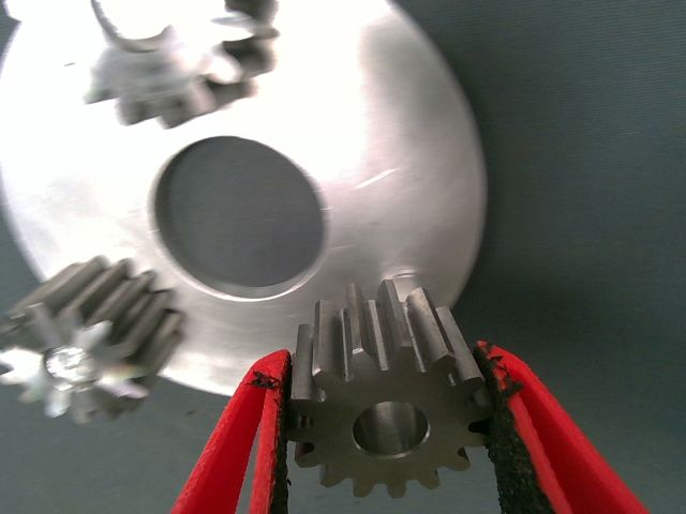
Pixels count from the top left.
Report the depth value at the plate located at (407, 202). A rough figure will do. Tell me briefly. -> Around 116 millimetres.
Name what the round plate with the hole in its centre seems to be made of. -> Shiny silver metal
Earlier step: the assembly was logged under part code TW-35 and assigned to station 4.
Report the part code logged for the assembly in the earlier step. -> The assembly was logged under part code TW-35.
I'm wondering how far the plate located at (407, 202) is from the point at (241, 25). A rough figure will do. Tell me briefly. -> Around 60 millimetres.
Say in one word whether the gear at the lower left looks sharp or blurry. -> Blurry
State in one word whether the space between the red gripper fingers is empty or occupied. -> Occupied
